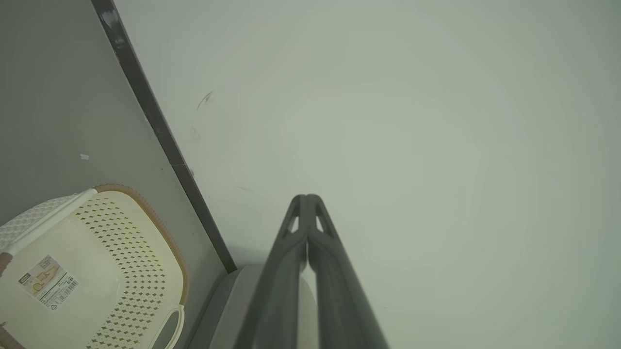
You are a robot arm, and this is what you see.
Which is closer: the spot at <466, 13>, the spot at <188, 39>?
The spot at <466, 13>.

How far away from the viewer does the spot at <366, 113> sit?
Approx. 44.1 centimeters.

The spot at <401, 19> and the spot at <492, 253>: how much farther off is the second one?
Approx. 17.8 centimeters.

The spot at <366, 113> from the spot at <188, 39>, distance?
Approx. 35.8 centimeters.

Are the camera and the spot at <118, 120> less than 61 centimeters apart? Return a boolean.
True

